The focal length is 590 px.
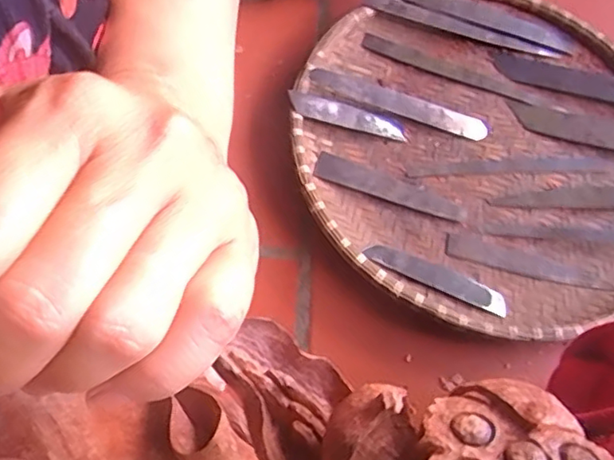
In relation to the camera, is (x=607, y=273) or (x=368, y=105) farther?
(x=368, y=105)

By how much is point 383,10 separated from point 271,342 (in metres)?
0.452

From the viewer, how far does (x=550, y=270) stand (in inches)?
17.95

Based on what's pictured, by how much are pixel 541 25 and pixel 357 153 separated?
0.223 metres

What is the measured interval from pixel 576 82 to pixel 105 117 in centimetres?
50.4

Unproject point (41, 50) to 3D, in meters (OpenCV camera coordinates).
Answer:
(-0.078, -0.053, 0.175)

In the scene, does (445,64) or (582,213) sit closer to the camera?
(582,213)

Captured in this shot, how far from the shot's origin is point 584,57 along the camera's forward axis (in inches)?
20.95

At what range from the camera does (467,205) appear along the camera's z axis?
18.72 inches

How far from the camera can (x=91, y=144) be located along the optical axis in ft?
0.424

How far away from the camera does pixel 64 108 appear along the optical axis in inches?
5.07

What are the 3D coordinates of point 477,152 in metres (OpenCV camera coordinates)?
(0.148, -0.067, 0.499)

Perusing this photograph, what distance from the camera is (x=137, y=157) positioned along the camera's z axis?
13.2 centimetres

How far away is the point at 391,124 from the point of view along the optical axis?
1.638 ft

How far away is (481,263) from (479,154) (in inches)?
3.96

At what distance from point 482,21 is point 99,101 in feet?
1.589

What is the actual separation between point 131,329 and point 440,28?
0.498 metres

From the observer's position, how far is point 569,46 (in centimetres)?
53.4

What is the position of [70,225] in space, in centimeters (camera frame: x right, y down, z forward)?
(-4.8, -0.1, 12.2)

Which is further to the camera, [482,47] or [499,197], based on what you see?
[482,47]

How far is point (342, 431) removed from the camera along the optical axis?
0.127m
